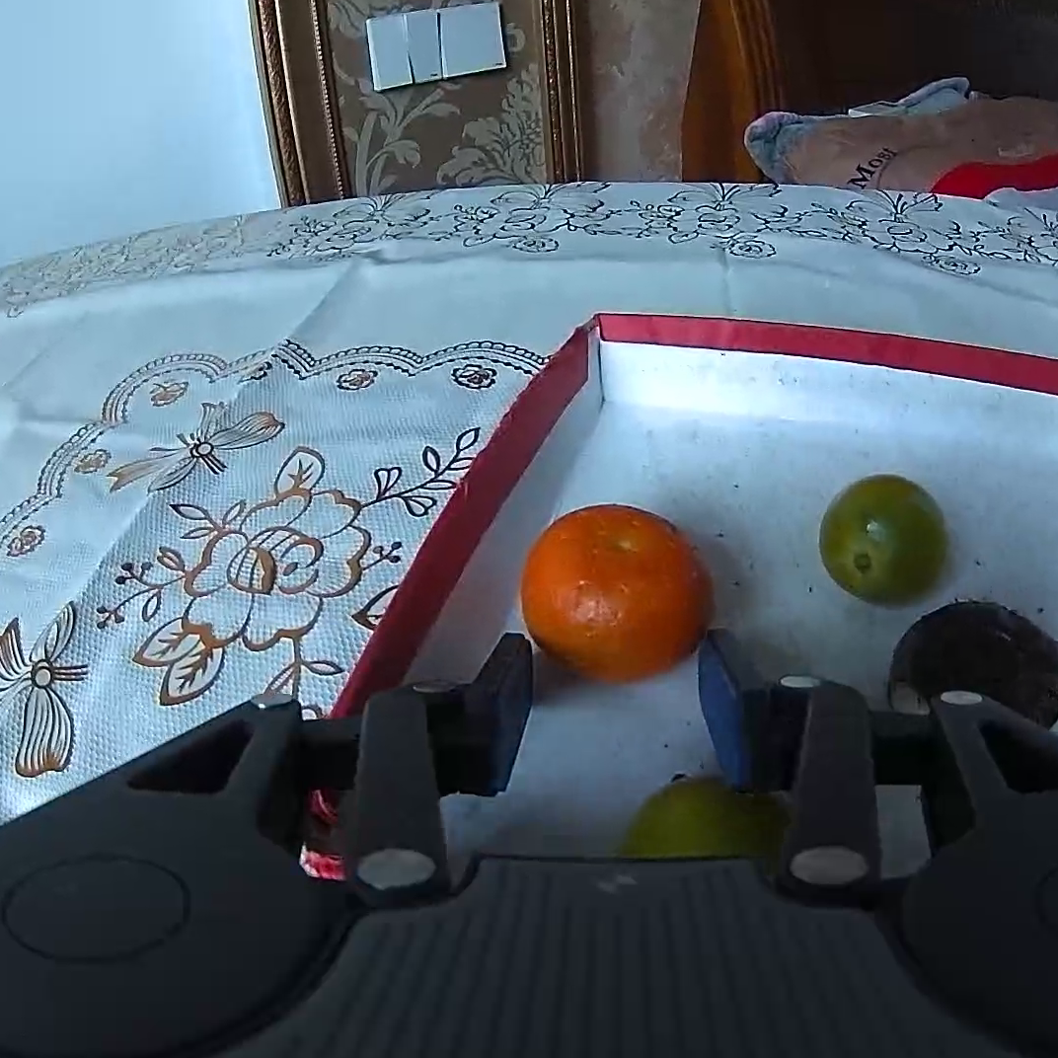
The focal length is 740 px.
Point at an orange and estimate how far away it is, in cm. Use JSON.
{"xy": [613, 581], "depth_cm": 15.4}
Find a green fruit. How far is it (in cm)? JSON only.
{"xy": [881, 532], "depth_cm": 17.0}
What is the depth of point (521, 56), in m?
0.818
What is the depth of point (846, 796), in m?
0.072
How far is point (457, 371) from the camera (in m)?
0.290
